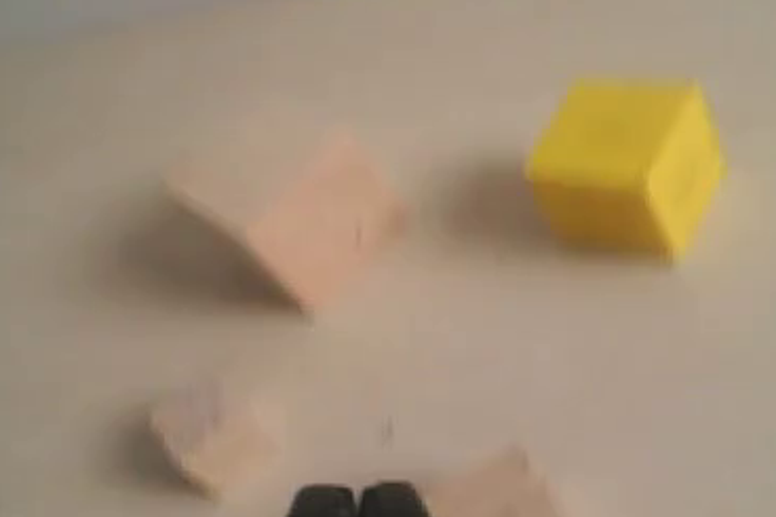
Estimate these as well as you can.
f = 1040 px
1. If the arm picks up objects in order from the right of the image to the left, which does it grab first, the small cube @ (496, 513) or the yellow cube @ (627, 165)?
the yellow cube
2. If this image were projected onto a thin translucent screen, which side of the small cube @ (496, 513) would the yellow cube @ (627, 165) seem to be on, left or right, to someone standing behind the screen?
left
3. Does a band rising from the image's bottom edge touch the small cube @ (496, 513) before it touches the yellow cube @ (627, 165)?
yes
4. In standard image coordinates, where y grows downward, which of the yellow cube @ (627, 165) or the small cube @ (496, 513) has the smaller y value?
the yellow cube
